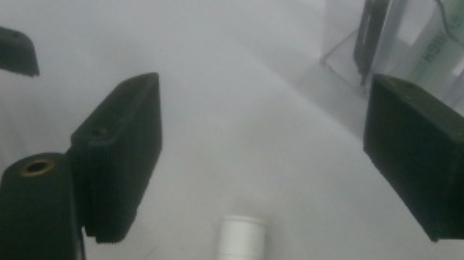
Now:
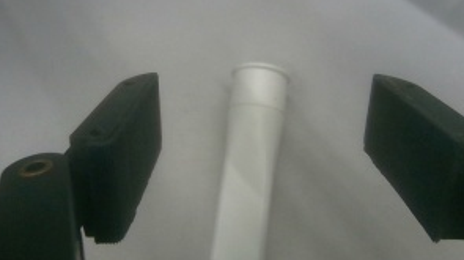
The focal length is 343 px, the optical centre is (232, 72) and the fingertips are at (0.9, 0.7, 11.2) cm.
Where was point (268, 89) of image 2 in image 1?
[249, 240]
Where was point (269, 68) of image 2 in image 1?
[250, 221]
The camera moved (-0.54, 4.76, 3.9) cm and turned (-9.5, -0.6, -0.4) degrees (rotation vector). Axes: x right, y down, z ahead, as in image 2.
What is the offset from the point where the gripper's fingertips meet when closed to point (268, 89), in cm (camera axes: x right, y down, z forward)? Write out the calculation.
In image 1: (249, 240)
Lens distortion: small
With the camera's turn undone = (249, 240) rotated by (9.5, 0.6, 0.4) degrees = (251, 174)
Parallax in y = 174 − 89 = 85 px
Pixels from centre = 174 − 72 = 102 px
Depth = (focal length × move down − pixels from centre × move ahead) / parallax = (343 × 4.76 − 102 × 3.9) / 85 = (1632.68 − 397.8) / 85 = 1234.88 / 85 = 14.5 cm
Right of the camera = (x − centre x) × depth / focal length = (268 − 232) × 14.5 / 343 = 1.5 cm
Down from the camera = (y − centre y) × depth / focal length = (89 − 72) × 14.5 / 343 = 0.7 cm
From the fingertips = (right, down, depth) − fingertips = (1.5, 0.7, 14.5) − (0.9, 0.7, 11.2) = (0.6, 0.0, 3.3) cm
Between the fingers? no
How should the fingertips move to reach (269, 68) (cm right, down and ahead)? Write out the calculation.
In image 1: (250, 221)
Lens distortion: small
With the camera's turn undone = (250, 221) rotated by (9.5, 0.6, 0.4) degrees = (252, 158)
Parallax in y = 158 − 68 = 90 px
Pixels from centre = 158 − 72 = 86 px
Depth = (focal length × move down − pixels from centre × move ahead) / parallax = (343 × 4.76 − 86 × 3.9) / 90 = (1632.68 − 335.4) / 90 = 1297.28 / 90 = 14.4 cm
Right of the camera = (x − centre x) × depth / focal length = (269 − 232) × 14.4 / 343 = 1.6 cm
Down from the camera = (y − centre y) × depth / focal length = (68 − 72) × 14.4 / 343 = -0.2 cm
From the fingertips = (right, down, depth) − fingertips = (1.6, -0.2, 14.4) − (0.9, 0.7, 11.2) = (0.7, -0.9, 3.2) cm
Between the fingers? no
